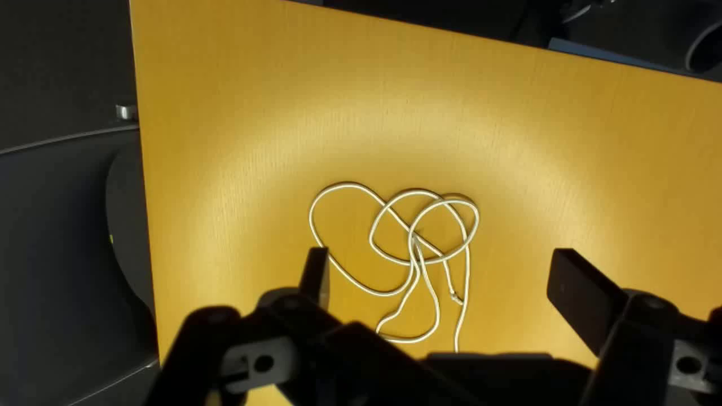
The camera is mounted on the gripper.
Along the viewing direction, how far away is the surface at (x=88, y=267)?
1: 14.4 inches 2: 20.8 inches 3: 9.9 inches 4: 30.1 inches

4

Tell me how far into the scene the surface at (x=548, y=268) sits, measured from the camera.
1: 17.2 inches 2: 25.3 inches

2

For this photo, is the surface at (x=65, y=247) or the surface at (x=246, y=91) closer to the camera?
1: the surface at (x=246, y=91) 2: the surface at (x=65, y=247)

1

